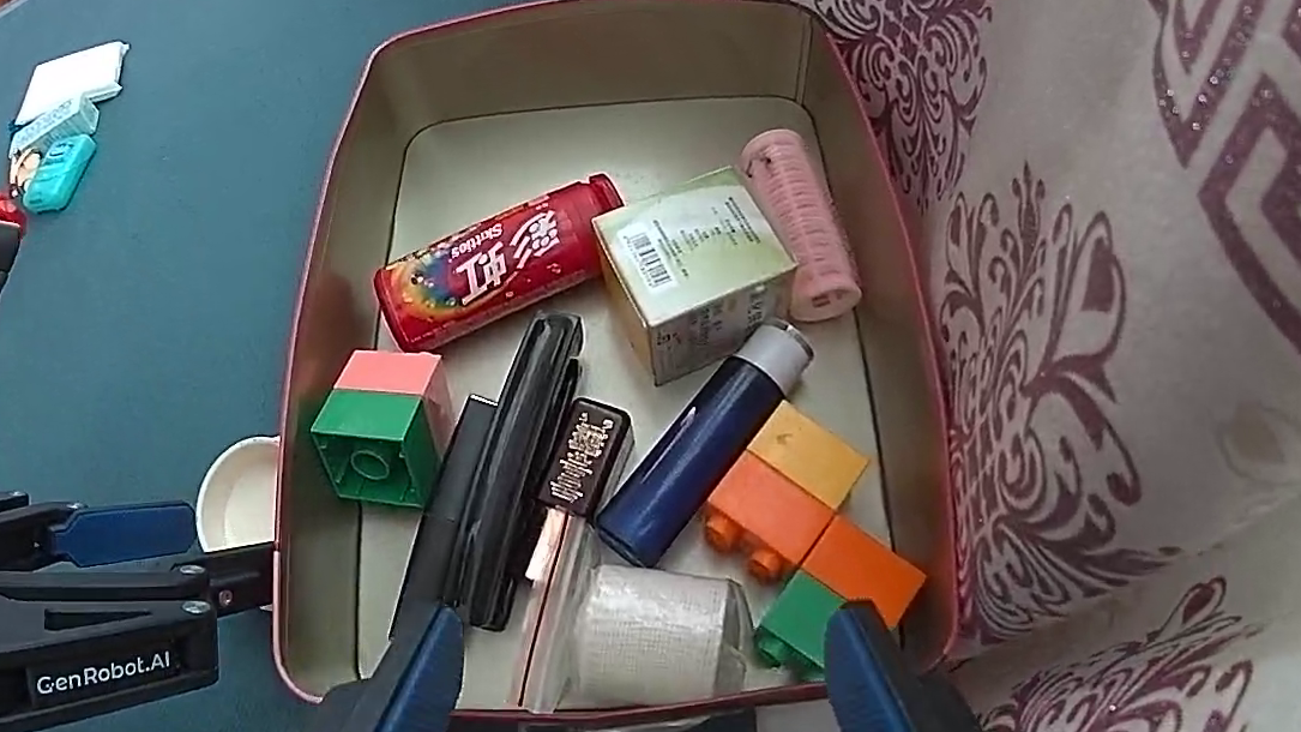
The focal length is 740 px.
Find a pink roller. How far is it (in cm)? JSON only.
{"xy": [778, 168], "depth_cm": 24.7}
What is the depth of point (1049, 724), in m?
0.128
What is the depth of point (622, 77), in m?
0.281
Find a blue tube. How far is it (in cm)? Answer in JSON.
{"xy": [699, 449], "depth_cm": 21.2}
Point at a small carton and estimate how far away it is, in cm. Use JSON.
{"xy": [692, 259], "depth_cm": 21.3}
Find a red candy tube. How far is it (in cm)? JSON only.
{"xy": [532, 249], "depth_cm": 23.7}
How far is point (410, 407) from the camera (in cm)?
20.8
